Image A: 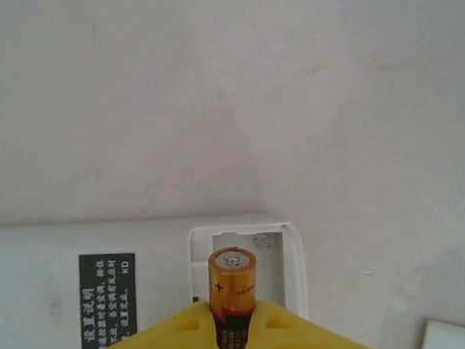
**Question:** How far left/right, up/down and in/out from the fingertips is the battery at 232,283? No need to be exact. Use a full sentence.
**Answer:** To land the fingertips on the battery at 232,283, translate the gripper 0 mm to the left, 17 mm up and 5 mm back.

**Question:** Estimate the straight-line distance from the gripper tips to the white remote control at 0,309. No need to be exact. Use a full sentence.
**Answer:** The distance separating the white remote control at 0,309 from the fingertips is 76 mm.

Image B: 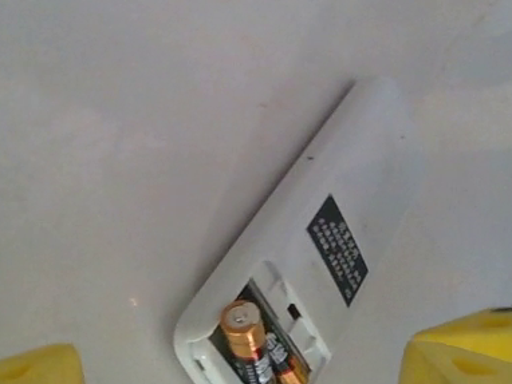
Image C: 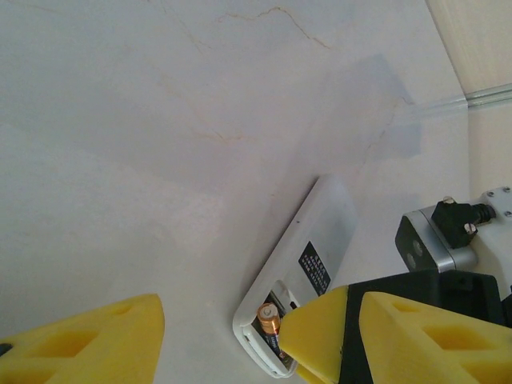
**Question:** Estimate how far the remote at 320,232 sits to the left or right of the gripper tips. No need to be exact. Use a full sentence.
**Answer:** The lateral offset of the remote at 320,232 from the gripper fingertips is 38 mm to the right.

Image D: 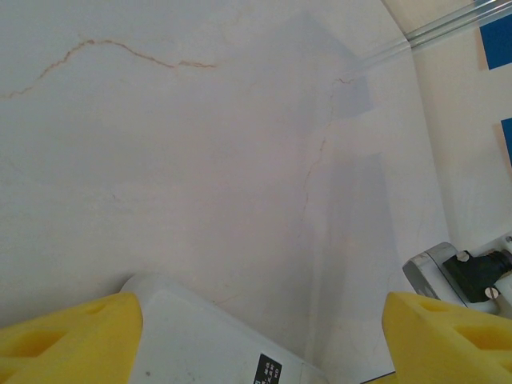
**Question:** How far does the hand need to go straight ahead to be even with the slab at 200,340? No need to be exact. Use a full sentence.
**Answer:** The approach-axis offset between the TCP and the slab at 200,340 is 9 mm.

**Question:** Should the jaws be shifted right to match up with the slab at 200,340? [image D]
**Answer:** No.

